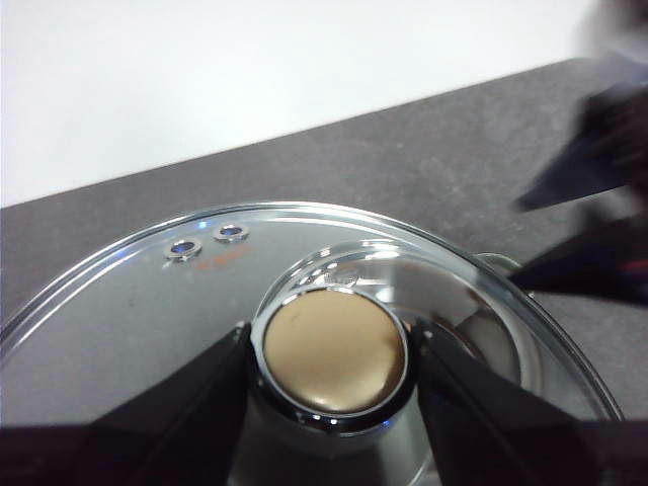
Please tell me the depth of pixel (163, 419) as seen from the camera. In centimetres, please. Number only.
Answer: 8.1
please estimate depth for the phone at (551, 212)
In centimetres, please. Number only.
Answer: not in frame
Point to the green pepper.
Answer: not in frame
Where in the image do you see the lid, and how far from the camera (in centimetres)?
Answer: (153, 305), 19.5 cm
